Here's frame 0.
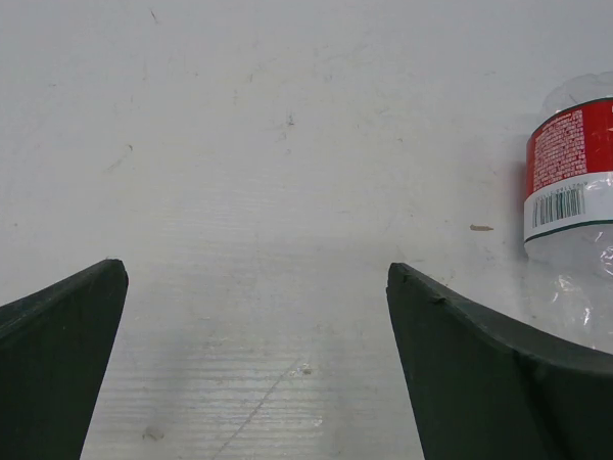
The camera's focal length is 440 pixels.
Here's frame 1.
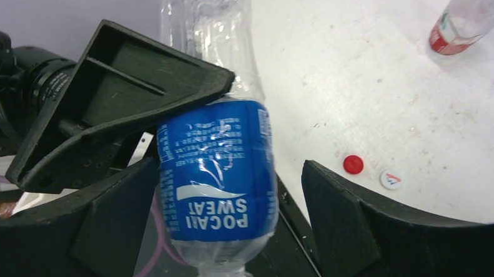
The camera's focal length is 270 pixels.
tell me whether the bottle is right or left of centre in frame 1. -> right
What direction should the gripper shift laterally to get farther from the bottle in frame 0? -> left
